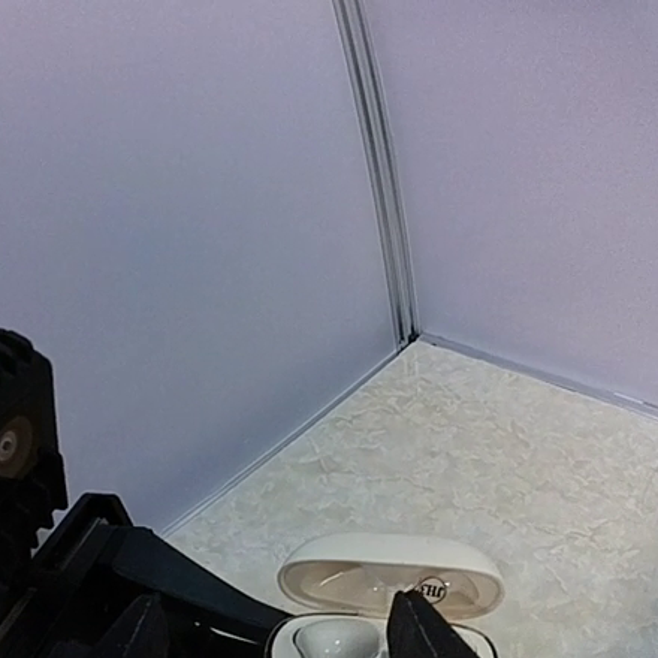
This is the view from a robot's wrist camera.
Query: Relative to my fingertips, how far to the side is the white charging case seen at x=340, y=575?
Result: Right: 1.4 cm.
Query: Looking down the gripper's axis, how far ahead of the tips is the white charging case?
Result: 1.5 cm.
